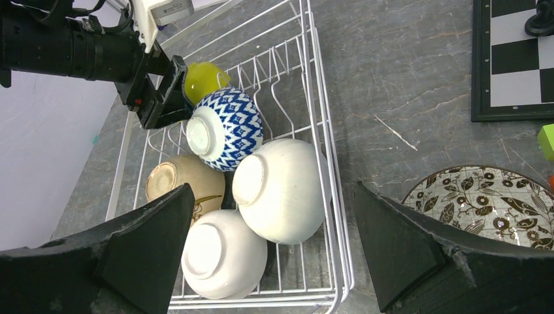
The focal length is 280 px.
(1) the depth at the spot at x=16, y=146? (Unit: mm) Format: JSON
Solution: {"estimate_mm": 665}
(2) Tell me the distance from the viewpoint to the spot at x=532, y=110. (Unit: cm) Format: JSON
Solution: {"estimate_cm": 25}
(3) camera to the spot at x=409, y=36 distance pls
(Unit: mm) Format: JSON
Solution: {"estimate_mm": 364}
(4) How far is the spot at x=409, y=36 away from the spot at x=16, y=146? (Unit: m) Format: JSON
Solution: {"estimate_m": 0.85}
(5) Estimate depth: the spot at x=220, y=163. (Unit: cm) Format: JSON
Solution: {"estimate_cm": 35}
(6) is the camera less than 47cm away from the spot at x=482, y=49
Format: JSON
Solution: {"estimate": true}
